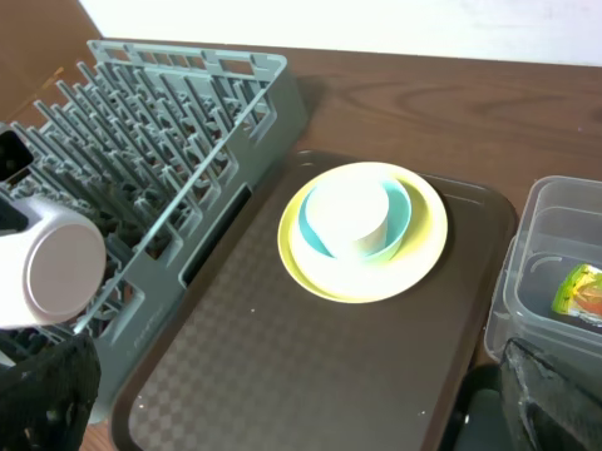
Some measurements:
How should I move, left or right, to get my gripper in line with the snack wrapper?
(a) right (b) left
(a)
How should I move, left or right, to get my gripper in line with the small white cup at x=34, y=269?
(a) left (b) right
(a)
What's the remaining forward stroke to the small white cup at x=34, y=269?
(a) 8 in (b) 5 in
(a)
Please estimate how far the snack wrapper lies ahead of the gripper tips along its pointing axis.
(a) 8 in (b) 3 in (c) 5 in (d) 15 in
(a)
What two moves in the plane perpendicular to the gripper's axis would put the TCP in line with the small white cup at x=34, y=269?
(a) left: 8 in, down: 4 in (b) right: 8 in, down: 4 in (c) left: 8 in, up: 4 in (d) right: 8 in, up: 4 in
(a)
